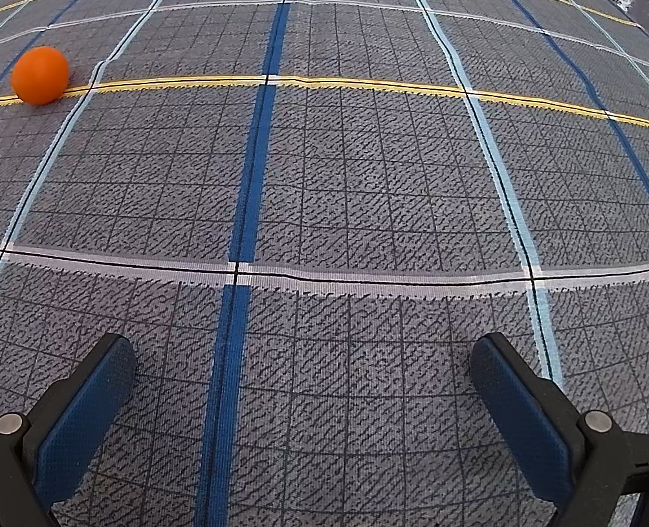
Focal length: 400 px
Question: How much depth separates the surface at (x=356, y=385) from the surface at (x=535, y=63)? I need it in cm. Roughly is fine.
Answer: I'd say 10 centimeters.

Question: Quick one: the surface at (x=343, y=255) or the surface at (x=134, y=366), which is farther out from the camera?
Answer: My answer is the surface at (x=343, y=255).

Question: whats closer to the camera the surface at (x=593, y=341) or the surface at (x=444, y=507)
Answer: Closer: the surface at (x=444, y=507)

